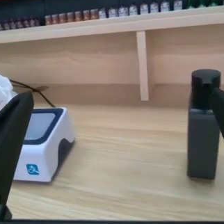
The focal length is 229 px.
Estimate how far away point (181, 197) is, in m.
0.28
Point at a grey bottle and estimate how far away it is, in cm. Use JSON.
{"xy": [204, 130], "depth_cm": 25.6}
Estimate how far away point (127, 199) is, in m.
0.29
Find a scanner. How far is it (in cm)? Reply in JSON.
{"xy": [42, 151], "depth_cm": 31.1}
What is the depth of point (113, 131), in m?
0.43
